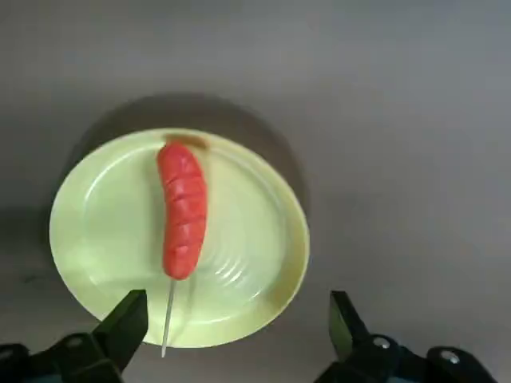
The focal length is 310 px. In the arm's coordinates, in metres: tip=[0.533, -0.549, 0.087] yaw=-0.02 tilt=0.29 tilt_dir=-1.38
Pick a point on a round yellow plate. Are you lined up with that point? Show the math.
Round yellow plate: pixel (239, 256)
Spot straight below the gripper: (240, 218)
Offset right in the image ≈ -0.001 m
Offset up in the image ≈ -0.034 m
Image right, in the arm's axes = (cos(yaw), sin(yaw)) = (cos(-0.02), sin(-0.02)) = (1.000, -0.020)
Image up, in the arm's axes = (-sin(yaw), cos(yaw)) = (0.020, 1.000)
Move = offset right × image right + offset up × image up = -0.001 × (1.000, -0.020) + (-0.034) × (0.020, 1.000) = (-0.002, -0.034) m
New position = tip + move = (0.533, -0.549) + (-0.002, -0.034) = (0.531, -0.583) m
Distance to move = √((-0.002)² + (-0.034)²) = 0.034 m
Lined up (within 0.02 m)? 0.034 ≥ 0.02, so no
